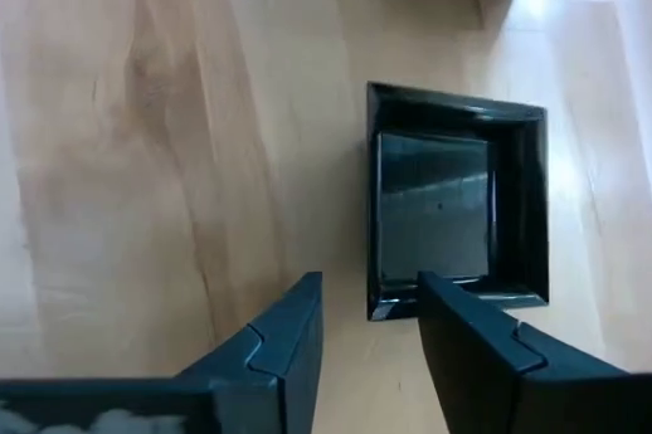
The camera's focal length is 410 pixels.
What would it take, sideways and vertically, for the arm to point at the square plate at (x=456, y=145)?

2.6 centimetres to the right and 3.3 centimetres up.

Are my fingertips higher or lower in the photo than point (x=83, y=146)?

Lower.

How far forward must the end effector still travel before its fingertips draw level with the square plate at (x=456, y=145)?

Approximately 3.5 centimetres.

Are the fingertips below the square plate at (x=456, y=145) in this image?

Yes.

